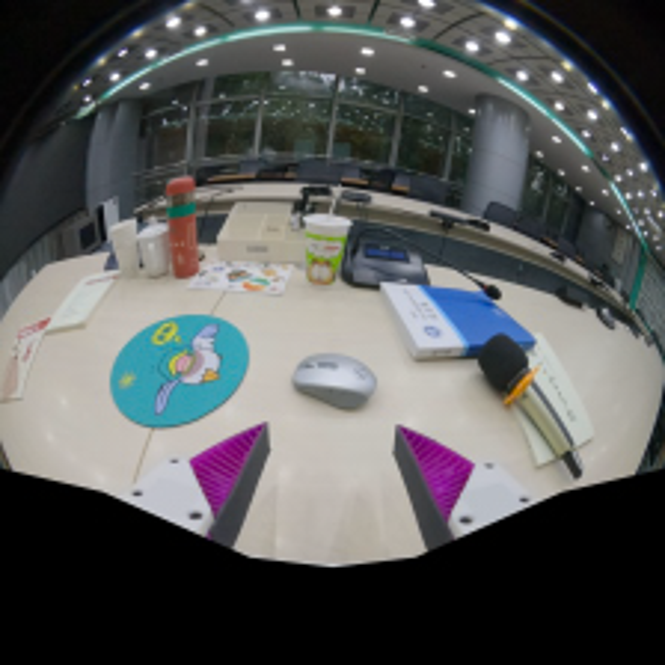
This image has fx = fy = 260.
Question: At what distance from the camera does the paper cup seen at (325, 247) appear?
1: 77.5 cm 2: 45.6 cm 3: 26.9 cm 4: 15.8 cm
Answer: 2: 45.6 cm

Question: Estimate the camera's range to the computer mouse seen at (336, 378).
1: 28.8 cm 2: 15.1 cm
Answer: 1: 28.8 cm

Question: Between the wide pale desk seen at (357, 446) and pixel (369, 485), what's closest to the camera?
1: the wide pale desk seen at (357, 446) 2: pixel (369, 485)
Answer: 2: pixel (369, 485)

Question: How far back from the lens is pixel (135, 194)?
1: 340.8 cm 2: 179.3 cm
Answer: 1: 340.8 cm

Question: please estimate depth for the round mouse mat seen at (179, 369)
1: 18.0 cm 2: 30.1 cm
Answer: 2: 30.1 cm

Question: Range to the red bottle seen at (182, 227)?
1: 93.4 cm 2: 198.3 cm 3: 44.0 cm
Answer: 3: 44.0 cm

Question: Is pixel (405, 497) more distant from the camera than 52 cm?
1: Yes 2: No
Answer: 2: No

